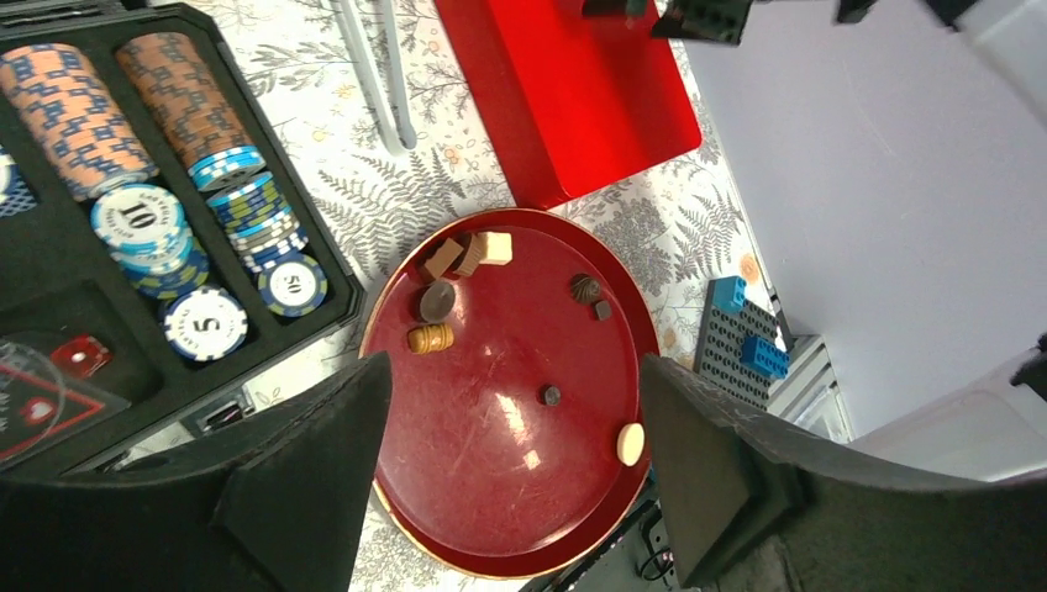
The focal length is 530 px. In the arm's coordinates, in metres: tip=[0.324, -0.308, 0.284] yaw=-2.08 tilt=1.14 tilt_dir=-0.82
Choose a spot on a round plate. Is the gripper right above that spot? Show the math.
Round plate: pixel (506, 487)
Going straight down, the gripper lands at: (309, 381)
Gap right in the image ~ 0.163 m
Gap up in the image ~ -0.085 m
Image right, in the arm's axes = (cos(yaw), sin(yaw)) = (cos(-2.08), sin(-2.08)) = (-0.487, -0.873)
Image up, in the arm's axes = (-sin(yaw), cos(yaw)) = (0.873, -0.487)
Move = gap right * image right + gap up * image up = 0.163 * (-0.487, -0.873) + (-0.085) * (0.873, -0.487) = (-0.154, -0.101) m
New position = tip + move = (0.324, -0.308) + (-0.154, -0.101) = (0.170, -0.409) m
Distance to move = sqrt((-0.154)**2 + (-0.101)**2) = 0.184 m
Lined up (within 0.02 m)? 0.184 >= 0.02, so no
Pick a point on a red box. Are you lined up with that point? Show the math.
Red box: pixel (575, 85)
Going straight down, the gripper lands at: (309, 381)
Gap right in the image ~ 0.174 m
Gap up in the image ~ 0.244 m
Image right, in the arm's axes = (cos(yaw), sin(yaw)) = (cos(-2.08), sin(-2.08)) = (-0.487, -0.873)
Image up, in the arm's axes = (-sin(yaw), cos(yaw)) = (0.873, -0.487)
Move = gap right * image right + gap up * image up = 0.174 * (-0.487, -0.873) + 0.244 * (0.873, -0.487) = (0.128, -0.271) m
New position = tip + move = (0.324, -0.308) + (0.128, -0.271) = (0.452, -0.579) m
Distance to move = sqrt(0.128**2 + (-0.271)**2) = 0.300 m
Lined up (within 0.02 m)? 0.300 >= 0.02, so no
